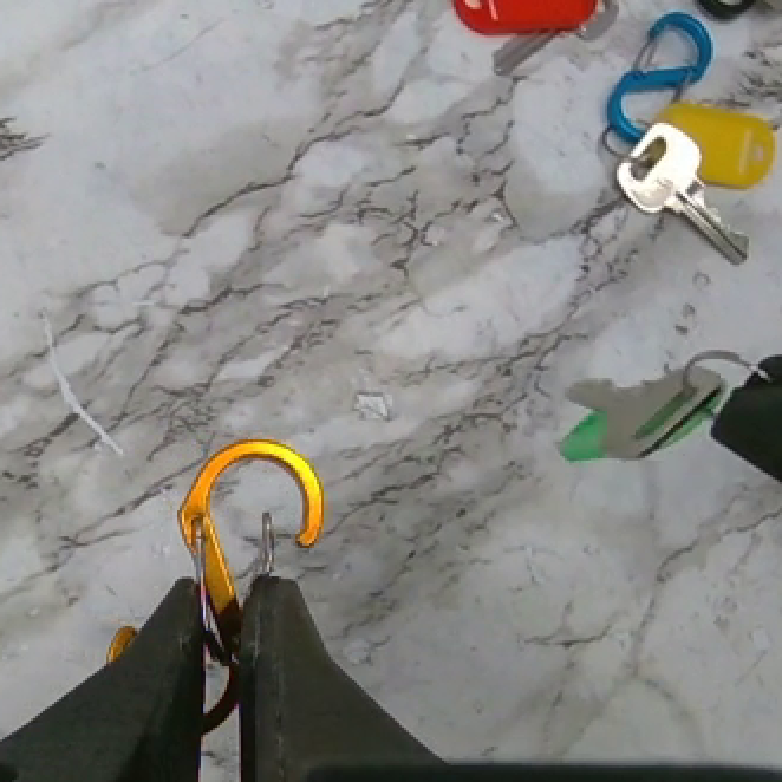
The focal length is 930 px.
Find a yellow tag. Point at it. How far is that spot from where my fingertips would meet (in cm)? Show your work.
Where the fingertips would meet: at (230, 600), depth ≈ 14.9 cm
Yellow tag: at (735, 142), depth ≈ 29.6 cm
Forward = object depth − fingertip depth = 29.6 − 14.9 = 14.7 cm
Right of the fingertips ≈ 15.5 cm
Down from the fingertips ≈ -12.9 cm
Distance = √(forward² + right² + down²) = √(14.7² + 15.5² + (-12.9)²) = 25.0 cm
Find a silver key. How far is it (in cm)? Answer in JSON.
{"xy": [657, 176], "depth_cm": 28.8}
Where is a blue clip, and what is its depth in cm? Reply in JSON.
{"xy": [636, 81], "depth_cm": 29.2}
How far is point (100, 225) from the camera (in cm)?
24.9
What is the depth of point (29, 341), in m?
0.24
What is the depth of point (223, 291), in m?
0.26
